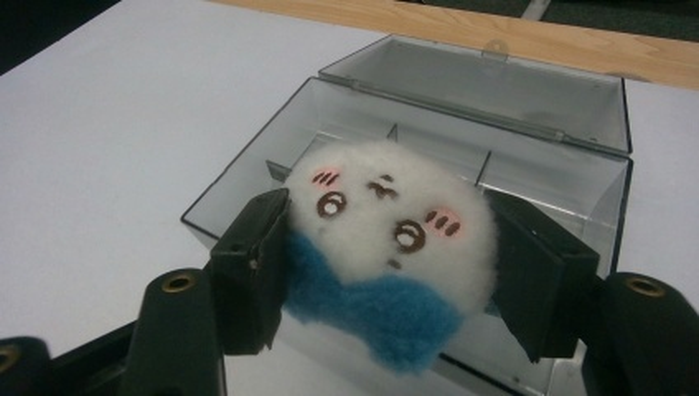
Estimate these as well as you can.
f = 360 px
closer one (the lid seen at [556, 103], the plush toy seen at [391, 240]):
The plush toy.
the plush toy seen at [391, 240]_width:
5 cm.
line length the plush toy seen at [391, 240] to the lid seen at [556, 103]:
24 cm.
